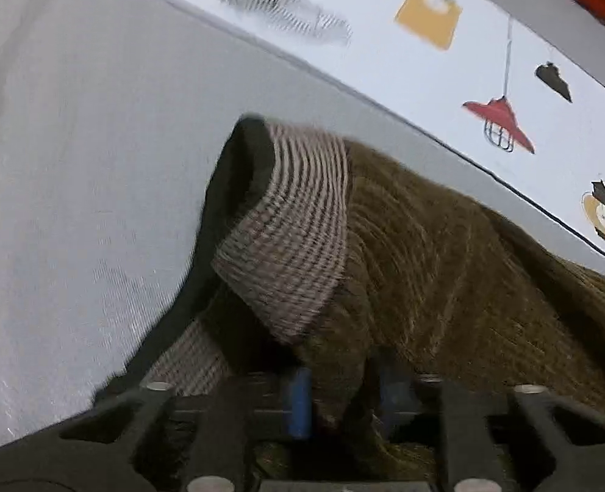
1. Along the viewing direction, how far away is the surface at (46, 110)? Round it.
24 cm
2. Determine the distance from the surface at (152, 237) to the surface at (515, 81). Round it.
39 cm
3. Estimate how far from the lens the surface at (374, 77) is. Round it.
35 cm
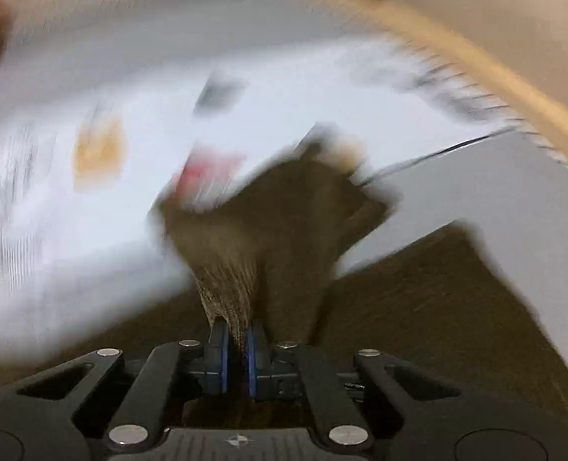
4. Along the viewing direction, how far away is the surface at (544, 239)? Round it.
32 cm
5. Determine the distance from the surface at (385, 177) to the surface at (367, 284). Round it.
16 cm
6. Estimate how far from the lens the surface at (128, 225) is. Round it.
32 cm
